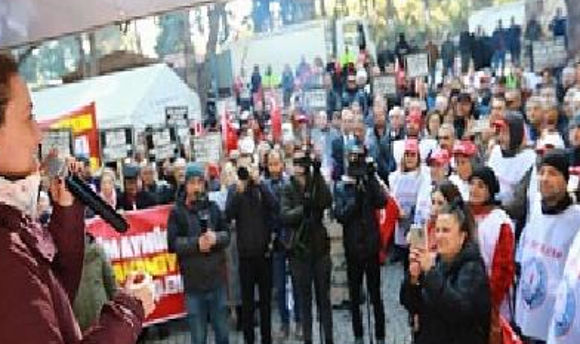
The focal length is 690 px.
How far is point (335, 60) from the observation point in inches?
457

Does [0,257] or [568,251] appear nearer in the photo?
[0,257]

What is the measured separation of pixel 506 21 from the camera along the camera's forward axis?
436 inches

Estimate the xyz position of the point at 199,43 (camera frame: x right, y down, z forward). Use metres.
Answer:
(-1.62, -2.27, 12.34)

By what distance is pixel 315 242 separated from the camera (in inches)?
237

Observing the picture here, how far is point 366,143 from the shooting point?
9.42 meters

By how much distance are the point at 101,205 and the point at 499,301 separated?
9.16ft

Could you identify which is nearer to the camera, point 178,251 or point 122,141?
point 178,251

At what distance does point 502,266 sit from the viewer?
4.08m

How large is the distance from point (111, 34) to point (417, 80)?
18.6 ft

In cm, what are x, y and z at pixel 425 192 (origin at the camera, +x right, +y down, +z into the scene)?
(126, 19, 653)

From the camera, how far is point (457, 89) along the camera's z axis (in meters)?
10.7

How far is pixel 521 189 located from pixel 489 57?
19.7 ft

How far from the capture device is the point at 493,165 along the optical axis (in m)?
6.30

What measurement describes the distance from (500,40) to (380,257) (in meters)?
6.17

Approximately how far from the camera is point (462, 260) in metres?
3.43

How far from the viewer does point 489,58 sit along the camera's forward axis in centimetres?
1103

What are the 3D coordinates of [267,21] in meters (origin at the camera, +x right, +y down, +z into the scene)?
(-0.40, -2.56, 11.92)

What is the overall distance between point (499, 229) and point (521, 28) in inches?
299

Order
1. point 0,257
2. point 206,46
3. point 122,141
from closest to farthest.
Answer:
point 0,257, point 122,141, point 206,46

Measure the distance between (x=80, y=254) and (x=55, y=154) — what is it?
0.41m

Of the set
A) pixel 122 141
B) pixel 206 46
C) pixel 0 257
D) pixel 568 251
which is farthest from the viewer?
pixel 206 46

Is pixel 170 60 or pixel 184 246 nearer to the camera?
pixel 184 246
